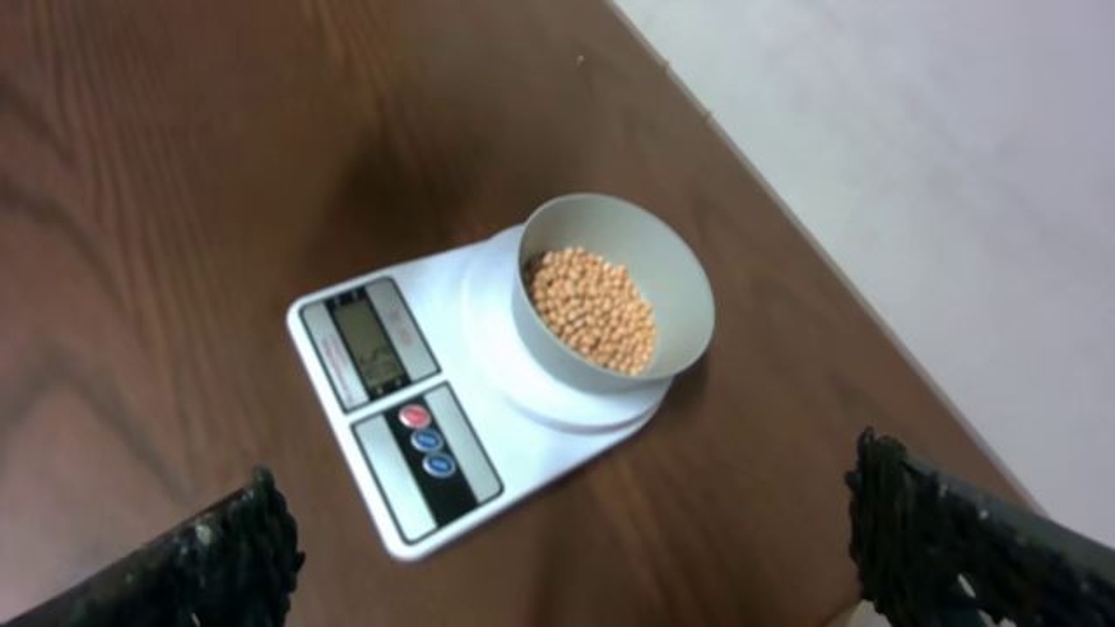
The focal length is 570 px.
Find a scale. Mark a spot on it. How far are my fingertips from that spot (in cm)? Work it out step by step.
Where the fingertips would meet: at (551, 517), depth ≈ 9.5 cm
Scale: at (462, 427), depth ≈ 30.1 cm
Ahead = object depth − fingertip depth = 30.1 − 9.5 = 20.6 cm
Right of the fingertips ≈ -4.7 cm
Down from the fingertips ≈ 2.7 cm
Total distance = √(ahead² + right² + down²) = √(20.6² + (-4.7)² + 2.7²) = 21.3 cm
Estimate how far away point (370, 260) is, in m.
0.357
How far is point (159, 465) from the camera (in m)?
0.259
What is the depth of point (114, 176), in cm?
32.3
